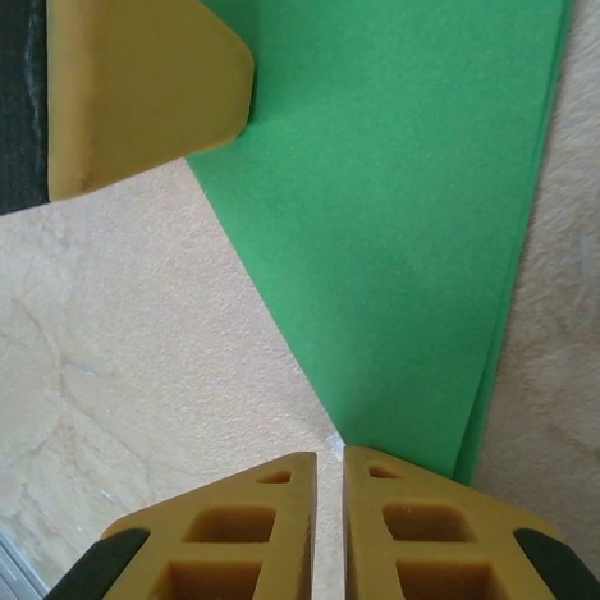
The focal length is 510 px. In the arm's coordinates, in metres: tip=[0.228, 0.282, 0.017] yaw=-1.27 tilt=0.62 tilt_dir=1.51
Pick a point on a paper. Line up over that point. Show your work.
Paper: at (372, 193)
Where the gripper would land: (351, 454)
Gap right in the image ≈ 0.005 m
Gap up in the image ≈ 0.051 m
Image right, in the arm's axes = (cos(yaw), sin(yaw)) = (cos(-1.27), sin(-1.27)) = (0.296, -0.955)
Image up, in the arm's axes = (-sin(yaw), cos(yaw)) = (0.955, 0.296)
Move = gap right × image right + gap up × image up = 0.005 × (0.296, -0.955) + 0.051 × (0.955, 0.296) = (0.050, 0.010) m
Goal = tip + move = (0.228, 0.282) + (0.050, 0.010) = (0.278, 0.292) m
Length of the move = √(0.050² + 0.010²) = 0.051 m
Lined up before the move (within 0.02 m)? 0.051 ≥ 0.02, so no
